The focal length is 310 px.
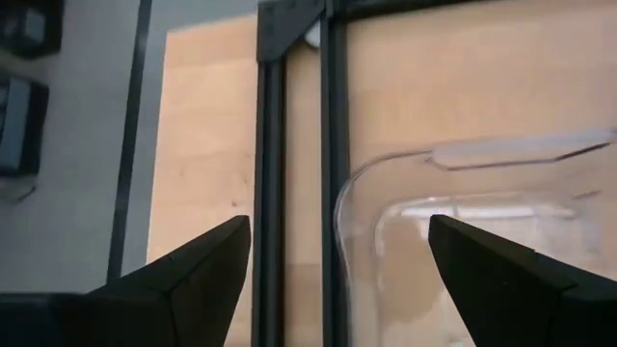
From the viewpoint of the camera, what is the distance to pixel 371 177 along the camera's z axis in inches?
9.57

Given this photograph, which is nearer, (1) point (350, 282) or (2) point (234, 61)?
(1) point (350, 282)

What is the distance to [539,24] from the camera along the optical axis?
22.7 cm

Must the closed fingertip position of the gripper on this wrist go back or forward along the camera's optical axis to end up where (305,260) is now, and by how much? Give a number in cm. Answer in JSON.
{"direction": "forward", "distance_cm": 12.4}

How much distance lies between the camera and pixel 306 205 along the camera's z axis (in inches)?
9.43

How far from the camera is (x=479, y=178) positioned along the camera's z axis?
0.734 ft

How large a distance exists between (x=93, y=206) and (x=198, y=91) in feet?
3.63

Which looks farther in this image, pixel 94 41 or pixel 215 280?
pixel 94 41

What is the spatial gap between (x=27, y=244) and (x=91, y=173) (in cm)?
37.8

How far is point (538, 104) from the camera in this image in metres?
0.22

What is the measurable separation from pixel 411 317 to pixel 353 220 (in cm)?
8.0

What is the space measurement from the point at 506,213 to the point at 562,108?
8.4cm

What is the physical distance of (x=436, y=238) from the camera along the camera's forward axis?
10.2cm

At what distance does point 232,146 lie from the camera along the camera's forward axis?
0.853 feet

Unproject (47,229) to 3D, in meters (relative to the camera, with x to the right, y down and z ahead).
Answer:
(-0.996, 0.203, 1.167)

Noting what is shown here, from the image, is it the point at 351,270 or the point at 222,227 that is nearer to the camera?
the point at 222,227

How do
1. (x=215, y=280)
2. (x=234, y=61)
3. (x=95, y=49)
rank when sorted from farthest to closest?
(x=95, y=49), (x=234, y=61), (x=215, y=280)

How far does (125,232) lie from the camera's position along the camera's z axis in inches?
42.35

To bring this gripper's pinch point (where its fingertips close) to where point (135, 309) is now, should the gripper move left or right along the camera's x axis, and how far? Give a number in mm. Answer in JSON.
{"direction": "left", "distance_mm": 40}

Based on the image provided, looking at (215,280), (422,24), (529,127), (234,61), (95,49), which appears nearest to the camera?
(215,280)

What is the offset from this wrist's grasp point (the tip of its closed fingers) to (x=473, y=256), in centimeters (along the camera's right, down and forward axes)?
(3.3, 0.2, -2.8)

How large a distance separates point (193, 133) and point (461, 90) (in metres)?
0.22

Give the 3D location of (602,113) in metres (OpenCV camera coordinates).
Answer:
(0.198, -0.043, 0.210)

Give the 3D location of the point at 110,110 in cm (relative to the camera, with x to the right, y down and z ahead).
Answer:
(-76.8, -25.3, 118.4)

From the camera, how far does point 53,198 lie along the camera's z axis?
46.55 inches

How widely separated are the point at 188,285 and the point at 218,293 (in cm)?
1.9

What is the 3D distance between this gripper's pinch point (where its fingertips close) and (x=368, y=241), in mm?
135
